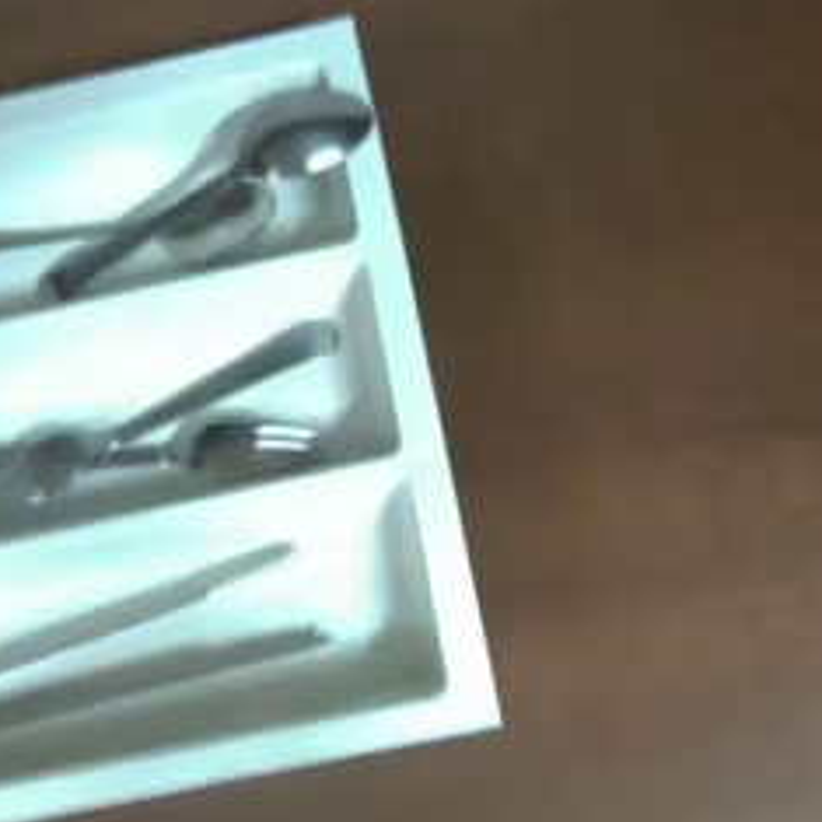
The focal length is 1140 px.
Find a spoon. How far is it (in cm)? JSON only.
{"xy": [295, 148], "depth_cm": 53.6}
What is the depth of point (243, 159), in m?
0.54
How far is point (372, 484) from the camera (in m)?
0.49
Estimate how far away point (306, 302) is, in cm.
54.3
